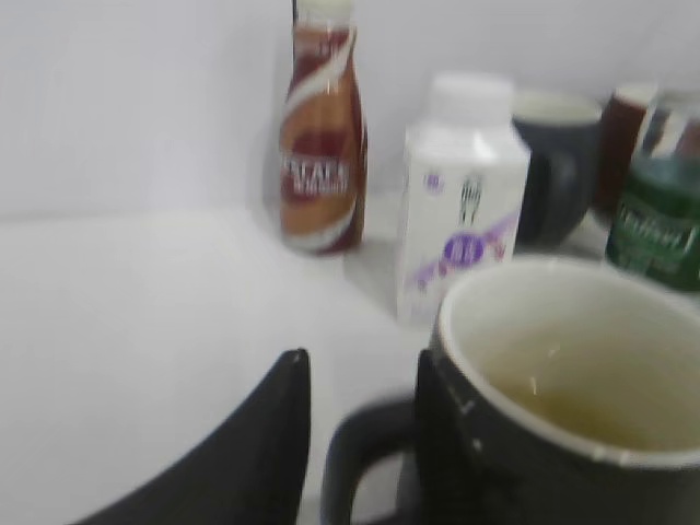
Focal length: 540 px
the spot at (226, 45) further from lens than the cup located at (515, 480)
Return a boolean.
Answer: true
Which is more close to camera, the spot at (671, 178) or the spot at (645, 381)?
Answer: spot at (645, 381)
Estimate the distance between the camera and the spot at (47, 312). (in inches)
Answer: 11.2
